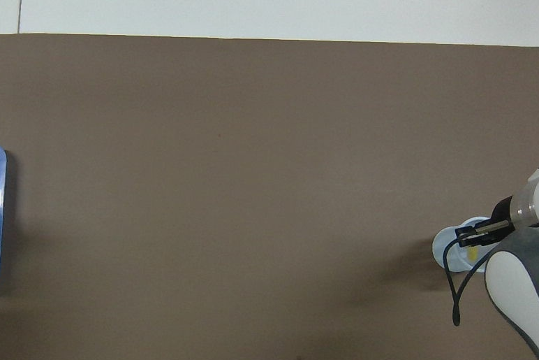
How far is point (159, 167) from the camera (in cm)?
89.6
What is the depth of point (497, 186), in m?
0.894
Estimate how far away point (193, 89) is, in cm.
92.3
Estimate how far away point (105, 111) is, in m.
0.914
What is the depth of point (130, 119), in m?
0.910
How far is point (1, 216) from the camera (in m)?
0.853
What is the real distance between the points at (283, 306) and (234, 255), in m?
0.126
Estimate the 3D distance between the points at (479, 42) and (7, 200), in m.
0.948
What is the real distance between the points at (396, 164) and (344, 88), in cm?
17.8
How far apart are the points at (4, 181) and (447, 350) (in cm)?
85.3
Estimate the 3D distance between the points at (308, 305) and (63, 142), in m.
0.545
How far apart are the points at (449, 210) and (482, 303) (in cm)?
17.6
